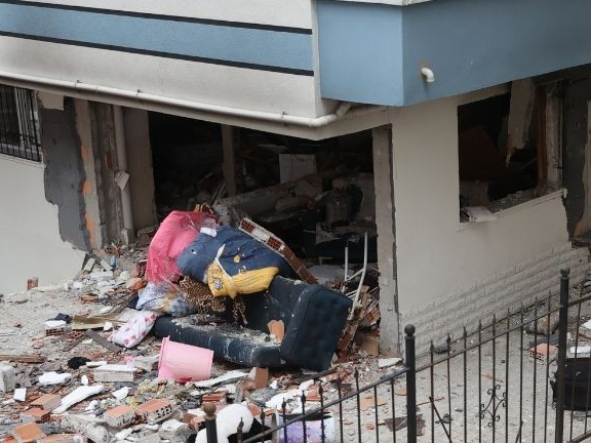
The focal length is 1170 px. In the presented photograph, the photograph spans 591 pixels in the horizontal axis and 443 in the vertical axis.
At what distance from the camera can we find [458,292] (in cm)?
1278

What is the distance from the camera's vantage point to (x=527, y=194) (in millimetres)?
13802

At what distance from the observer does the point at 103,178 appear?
1503 cm

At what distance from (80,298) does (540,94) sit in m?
6.05

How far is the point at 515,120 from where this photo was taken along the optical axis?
45.7 ft

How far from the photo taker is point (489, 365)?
11.9 meters

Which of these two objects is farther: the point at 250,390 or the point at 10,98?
the point at 10,98

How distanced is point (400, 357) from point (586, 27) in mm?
3982

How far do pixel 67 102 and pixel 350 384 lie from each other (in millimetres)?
5678

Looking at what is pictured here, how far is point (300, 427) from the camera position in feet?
32.9

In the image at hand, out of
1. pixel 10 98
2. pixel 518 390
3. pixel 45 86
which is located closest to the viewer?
pixel 518 390

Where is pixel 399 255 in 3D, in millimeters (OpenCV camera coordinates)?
(1067, 354, 12012)

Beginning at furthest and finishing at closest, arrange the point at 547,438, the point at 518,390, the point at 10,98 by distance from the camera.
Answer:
the point at 10,98
the point at 518,390
the point at 547,438

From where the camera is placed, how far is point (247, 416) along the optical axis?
9396 mm

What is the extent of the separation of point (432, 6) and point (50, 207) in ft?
23.9

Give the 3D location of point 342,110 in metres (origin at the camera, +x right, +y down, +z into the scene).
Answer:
(0.44, -1.04, 10.97)

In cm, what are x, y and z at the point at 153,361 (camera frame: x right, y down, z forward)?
(-144, 143, 1232)

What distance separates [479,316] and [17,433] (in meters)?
5.13

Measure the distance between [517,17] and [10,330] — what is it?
265 inches

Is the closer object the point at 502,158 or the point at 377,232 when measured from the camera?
the point at 377,232

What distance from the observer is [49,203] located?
15.9 meters

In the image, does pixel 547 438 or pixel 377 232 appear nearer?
pixel 547 438

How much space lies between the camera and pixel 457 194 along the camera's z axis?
12543 mm
